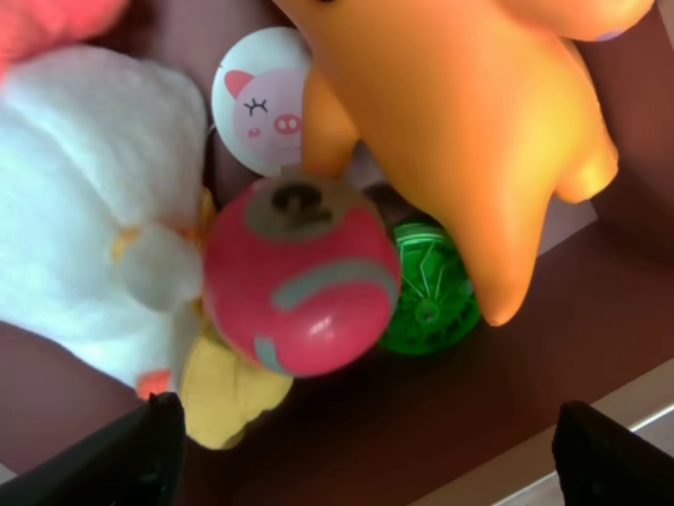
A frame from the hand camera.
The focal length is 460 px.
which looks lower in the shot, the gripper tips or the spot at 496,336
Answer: the gripper tips
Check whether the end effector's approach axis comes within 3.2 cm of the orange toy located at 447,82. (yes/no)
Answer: no
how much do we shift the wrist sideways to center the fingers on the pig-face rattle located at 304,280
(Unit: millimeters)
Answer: left: 16 mm
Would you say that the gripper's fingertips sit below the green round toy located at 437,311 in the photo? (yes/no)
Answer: yes
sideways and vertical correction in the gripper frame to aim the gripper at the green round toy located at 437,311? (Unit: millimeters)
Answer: right: 25 mm, then down: 22 mm
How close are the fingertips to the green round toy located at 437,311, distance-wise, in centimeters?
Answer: 8.0 cm
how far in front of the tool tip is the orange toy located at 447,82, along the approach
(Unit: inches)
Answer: 1.7 in
